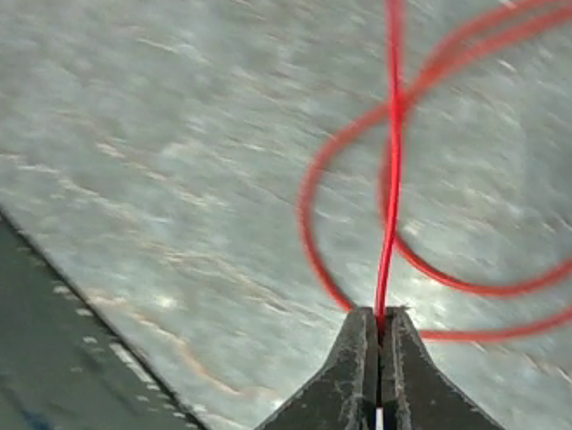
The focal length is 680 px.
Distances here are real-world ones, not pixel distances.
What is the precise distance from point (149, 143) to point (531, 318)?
0.198 meters

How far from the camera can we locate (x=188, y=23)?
339mm

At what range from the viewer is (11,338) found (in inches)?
14.25

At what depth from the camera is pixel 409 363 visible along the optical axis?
0.357 feet

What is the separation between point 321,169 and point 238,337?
81 mm

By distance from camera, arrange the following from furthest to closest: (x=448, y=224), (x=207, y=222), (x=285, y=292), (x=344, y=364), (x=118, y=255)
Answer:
(x=118, y=255) → (x=207, y=222) → (x=285, y=292) → (x=448, y=224) → (x=344, y=364)

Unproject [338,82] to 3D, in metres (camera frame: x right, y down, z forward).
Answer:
(0.023, -0.056, 0.292)

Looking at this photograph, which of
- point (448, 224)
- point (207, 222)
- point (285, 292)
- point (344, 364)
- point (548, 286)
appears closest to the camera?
point (344, 364)

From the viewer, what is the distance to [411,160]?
27.0 cm

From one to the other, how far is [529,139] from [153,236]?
17.8 centimetres

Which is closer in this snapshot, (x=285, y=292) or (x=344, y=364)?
(x=344, y=364)

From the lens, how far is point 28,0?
1.303ft

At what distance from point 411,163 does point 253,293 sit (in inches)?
3.49

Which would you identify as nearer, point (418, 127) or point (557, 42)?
point (557, 42)

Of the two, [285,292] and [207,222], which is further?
[207,222]

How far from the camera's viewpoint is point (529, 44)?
25.3 centimetres

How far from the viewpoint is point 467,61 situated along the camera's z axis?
0.265 meters

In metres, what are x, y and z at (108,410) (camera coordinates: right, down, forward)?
(-0.081, 0.091, 0.325)

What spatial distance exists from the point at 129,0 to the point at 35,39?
0.211 ft

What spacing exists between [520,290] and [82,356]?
0.211 metres

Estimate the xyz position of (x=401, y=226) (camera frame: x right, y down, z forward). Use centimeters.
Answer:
(4.6, 0.5, 26.8)

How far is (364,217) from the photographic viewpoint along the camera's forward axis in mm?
276

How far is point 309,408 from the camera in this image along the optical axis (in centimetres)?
9.2
